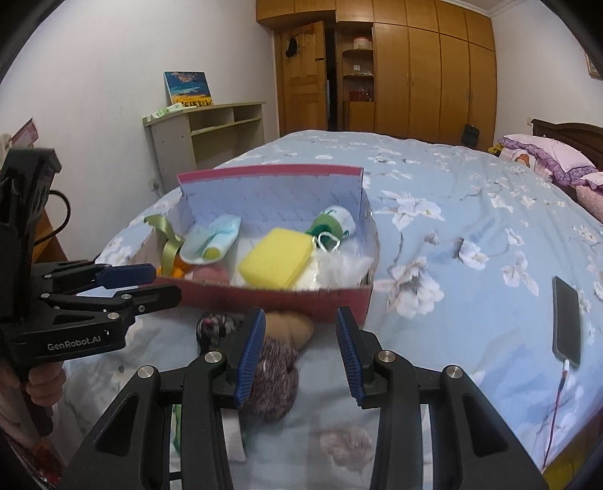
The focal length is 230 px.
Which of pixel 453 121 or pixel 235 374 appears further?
pixel 453 121

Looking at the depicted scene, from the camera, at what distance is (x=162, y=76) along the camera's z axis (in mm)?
1084

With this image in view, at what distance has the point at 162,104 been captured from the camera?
3.948 feet

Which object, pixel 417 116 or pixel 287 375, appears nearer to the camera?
pixel 287 375

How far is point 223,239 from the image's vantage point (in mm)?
243

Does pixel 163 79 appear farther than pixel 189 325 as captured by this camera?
Yes

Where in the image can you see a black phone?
(565, 317)

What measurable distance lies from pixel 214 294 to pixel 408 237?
248mm

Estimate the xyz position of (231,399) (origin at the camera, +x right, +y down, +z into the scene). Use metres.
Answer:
(-0.023, 0.048, 0.063)

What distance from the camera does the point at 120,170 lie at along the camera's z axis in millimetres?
1065

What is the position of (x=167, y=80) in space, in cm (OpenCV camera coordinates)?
(-98.7, -127.6, 114.0)

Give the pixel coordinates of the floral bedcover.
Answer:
(452, 211)

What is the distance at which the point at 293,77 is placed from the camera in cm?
263.5

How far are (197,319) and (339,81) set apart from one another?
344.3 cm

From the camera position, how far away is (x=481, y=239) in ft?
0.956

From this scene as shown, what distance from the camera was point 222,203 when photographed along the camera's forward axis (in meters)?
0.333

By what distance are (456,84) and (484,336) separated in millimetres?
3093

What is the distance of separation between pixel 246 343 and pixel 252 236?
24.2 centimetres

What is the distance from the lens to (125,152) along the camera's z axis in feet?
3.488
